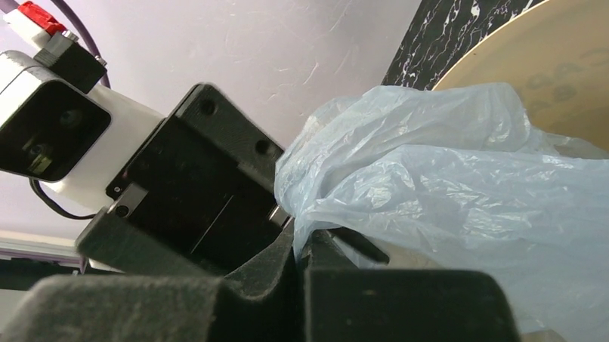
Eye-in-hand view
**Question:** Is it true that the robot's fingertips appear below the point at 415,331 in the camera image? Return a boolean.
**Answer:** False.

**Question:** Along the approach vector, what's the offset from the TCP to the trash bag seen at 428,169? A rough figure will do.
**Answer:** It's 9 millimetres.

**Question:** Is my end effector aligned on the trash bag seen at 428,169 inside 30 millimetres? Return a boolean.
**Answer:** False

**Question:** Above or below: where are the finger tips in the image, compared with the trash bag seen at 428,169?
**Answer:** The finger tips appear below the trash bag seen at 428,169 in the image.

